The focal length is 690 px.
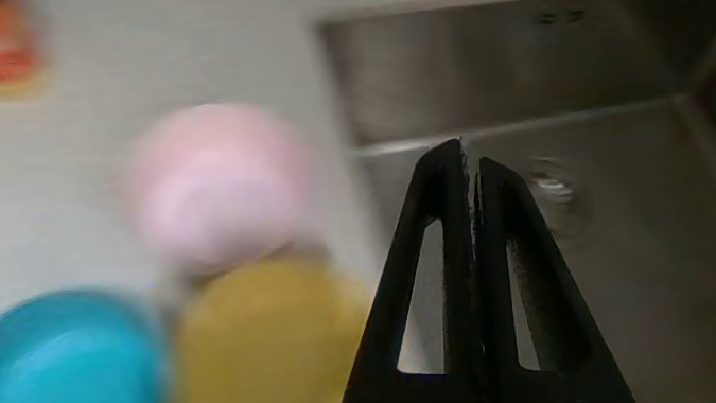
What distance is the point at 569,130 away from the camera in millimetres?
832

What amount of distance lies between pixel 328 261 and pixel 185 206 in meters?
0.111

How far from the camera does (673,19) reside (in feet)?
2.364

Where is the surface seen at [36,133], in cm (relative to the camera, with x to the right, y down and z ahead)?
(-23.3, -5.0, 51.1)

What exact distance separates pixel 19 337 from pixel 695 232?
2.276ft

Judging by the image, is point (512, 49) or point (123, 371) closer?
point (123, 371)

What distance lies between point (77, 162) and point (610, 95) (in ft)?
1.958

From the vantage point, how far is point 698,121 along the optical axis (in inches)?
33.19

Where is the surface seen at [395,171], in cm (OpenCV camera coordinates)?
(4.3, -3.4, 77.0)

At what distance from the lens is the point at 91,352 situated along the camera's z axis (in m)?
0.429

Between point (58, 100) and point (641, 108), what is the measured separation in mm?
674

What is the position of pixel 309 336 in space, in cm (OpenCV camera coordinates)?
(-3.1, 8.8, 44.9)

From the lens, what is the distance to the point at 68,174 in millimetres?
497

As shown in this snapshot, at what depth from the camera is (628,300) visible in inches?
28.67

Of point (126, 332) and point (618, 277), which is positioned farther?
point (618, 277)

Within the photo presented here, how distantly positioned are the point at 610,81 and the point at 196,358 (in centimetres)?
58.8

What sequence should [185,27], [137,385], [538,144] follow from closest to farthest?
[137,385]
[185,27]
[538,144]

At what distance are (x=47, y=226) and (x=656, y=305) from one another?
59.8cm

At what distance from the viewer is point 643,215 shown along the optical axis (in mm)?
781

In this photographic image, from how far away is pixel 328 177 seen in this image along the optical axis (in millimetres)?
515

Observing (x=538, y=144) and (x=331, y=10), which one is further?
(x=538, y=144)

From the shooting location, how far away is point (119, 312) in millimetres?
411

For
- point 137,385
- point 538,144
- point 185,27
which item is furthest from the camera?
point 538,144
